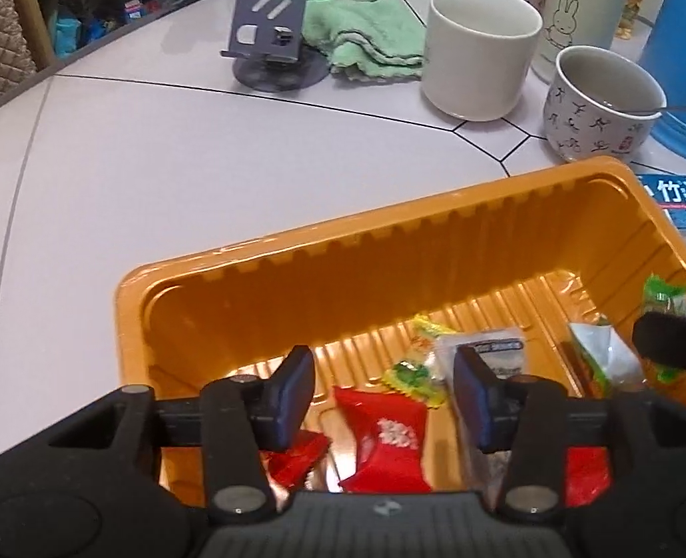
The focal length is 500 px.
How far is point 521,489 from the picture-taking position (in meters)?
0.06

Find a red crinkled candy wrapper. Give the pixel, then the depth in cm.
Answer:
(383, 437), 20.1 cm

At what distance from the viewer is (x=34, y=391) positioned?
24.4 cm

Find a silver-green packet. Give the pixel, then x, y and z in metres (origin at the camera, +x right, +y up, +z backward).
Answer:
(606,358), at (0.132, -0.043, -0.225)

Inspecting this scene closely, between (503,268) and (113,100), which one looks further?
(113,100)

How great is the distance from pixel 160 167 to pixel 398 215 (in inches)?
7.85

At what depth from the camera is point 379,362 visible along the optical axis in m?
0.26

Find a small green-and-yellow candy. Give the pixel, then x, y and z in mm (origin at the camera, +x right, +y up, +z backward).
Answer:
(413, 377), at (35, -49, -243)

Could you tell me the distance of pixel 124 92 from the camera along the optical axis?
1.269 feet

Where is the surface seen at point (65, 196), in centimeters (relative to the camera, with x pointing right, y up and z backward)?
(-20.5, 5.6, -32.2)

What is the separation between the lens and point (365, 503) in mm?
63

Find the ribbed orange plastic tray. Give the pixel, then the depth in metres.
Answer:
(332, 255), 0.223 metres

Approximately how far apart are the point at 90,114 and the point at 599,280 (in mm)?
409

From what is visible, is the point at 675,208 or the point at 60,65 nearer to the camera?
the point at 675,208

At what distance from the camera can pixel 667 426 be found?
77mm

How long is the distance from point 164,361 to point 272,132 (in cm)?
21.2

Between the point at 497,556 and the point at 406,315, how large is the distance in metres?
0.22

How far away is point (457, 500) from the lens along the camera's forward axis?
6.2cm

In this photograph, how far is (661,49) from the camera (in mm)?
324

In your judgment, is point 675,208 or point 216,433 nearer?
point 216,433

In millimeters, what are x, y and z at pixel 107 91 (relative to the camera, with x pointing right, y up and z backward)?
(-216, 163, -389)
